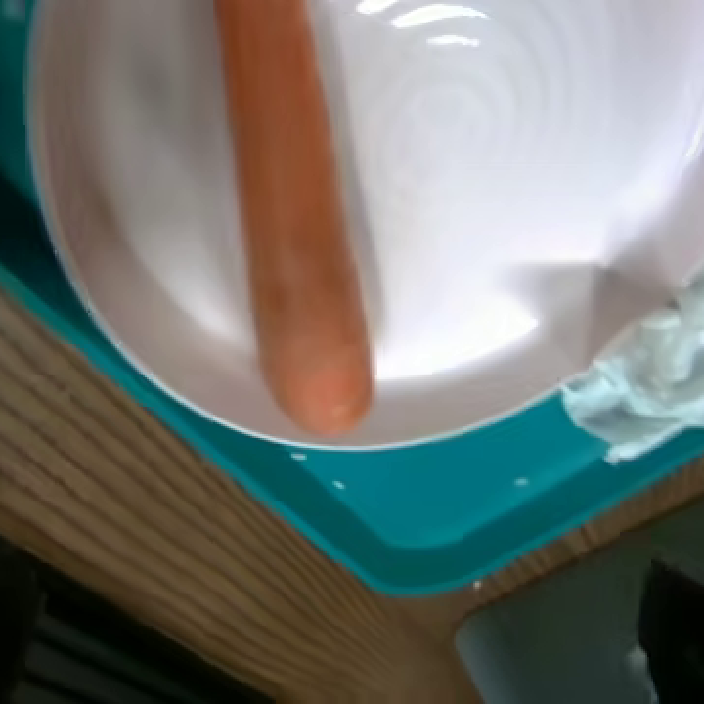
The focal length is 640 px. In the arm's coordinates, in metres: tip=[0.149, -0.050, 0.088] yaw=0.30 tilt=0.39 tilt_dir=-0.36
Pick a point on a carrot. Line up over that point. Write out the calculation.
Carrot: pixel (302, 266)
Spot straight below the gripper: (225, 258)
Offset right in the picture ≈ 0.014 m
Offset up in the picture ≈ 0.010 m
Picture right, in the arm's axes = (cos(yaw), sin(yaw)) = (cos(0.30), sin(0.30)) = (0.955, 0.296)
Picture up, in the arm's axes = (-sin(yaw), cos(yaw)) = (-0.296, 0.955)
Move = offset right × picture right + offset up × picture up = 0.014 × (0.955, 0.296) + 0.010 × (-0.296, 0.955) = (0.010, 0.014) m
Goal = tip + move = (0.149, -0.050) + (0.010, 0.014) = (0.159, -0.036) m
Distance to move = √(0.010² + 0.014²) = 0.017 m
Lined up already (within 0.02 m)? 0.017 < 0.02, so yes
